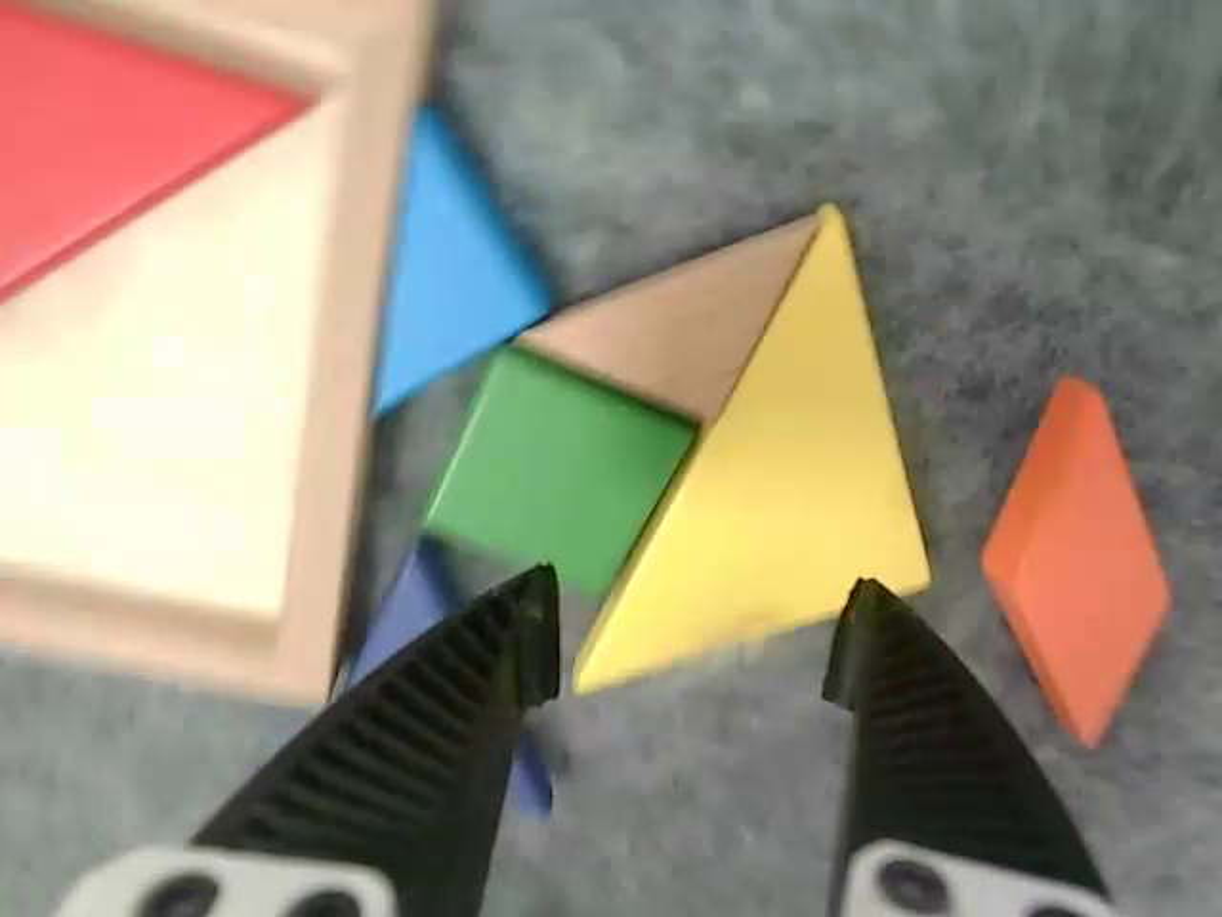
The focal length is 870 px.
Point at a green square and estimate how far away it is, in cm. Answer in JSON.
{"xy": [556, 470], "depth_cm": 14.4}
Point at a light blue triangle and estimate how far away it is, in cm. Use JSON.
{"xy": [451, 266], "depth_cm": 13.0}
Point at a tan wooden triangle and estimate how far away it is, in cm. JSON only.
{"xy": [676, 325], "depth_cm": 13.3}
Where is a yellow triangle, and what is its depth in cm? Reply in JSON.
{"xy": [795, 478], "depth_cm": 14.5}
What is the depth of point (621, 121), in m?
0.129
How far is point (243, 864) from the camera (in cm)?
7.2
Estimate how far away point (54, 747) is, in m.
0.180
